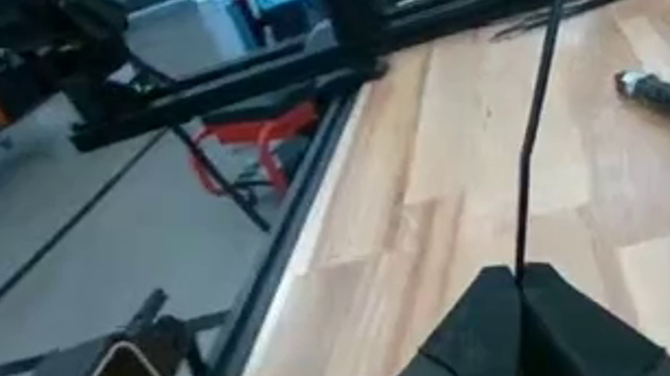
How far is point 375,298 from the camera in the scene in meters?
0.273

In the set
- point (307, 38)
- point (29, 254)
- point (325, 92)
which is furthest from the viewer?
point (29, 254)

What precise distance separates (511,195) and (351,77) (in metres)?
0.254

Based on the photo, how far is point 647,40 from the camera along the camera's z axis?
39.0 cm

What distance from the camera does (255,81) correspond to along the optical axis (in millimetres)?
604

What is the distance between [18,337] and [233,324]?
84.59 inches

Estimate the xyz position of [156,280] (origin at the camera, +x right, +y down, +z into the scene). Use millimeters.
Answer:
(-507, 269, 2175)

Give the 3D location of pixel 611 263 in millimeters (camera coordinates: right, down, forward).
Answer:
(95, 26, 232)

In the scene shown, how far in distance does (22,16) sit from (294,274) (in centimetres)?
41.0

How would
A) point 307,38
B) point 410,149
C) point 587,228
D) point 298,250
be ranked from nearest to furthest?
point 587,228 < point 298,250 < point 410,149 < point 307,38

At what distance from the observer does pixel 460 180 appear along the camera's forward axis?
1.087 feet

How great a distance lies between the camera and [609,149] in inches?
11.78

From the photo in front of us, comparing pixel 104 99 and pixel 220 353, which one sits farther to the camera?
pixel 104 99

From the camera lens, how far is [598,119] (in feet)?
1.077

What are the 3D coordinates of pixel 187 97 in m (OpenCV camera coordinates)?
(-0.123, -0.078, 0.628)

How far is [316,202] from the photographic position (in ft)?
1.226

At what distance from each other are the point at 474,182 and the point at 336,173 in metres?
0.096

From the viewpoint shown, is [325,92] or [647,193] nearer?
[647,193]

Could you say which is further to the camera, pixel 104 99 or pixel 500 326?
pixel 104 99

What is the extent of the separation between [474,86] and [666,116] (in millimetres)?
148

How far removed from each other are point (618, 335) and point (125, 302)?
216.2 centimetres

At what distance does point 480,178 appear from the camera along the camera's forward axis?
1.067ft

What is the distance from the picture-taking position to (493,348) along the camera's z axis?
2.89 inches
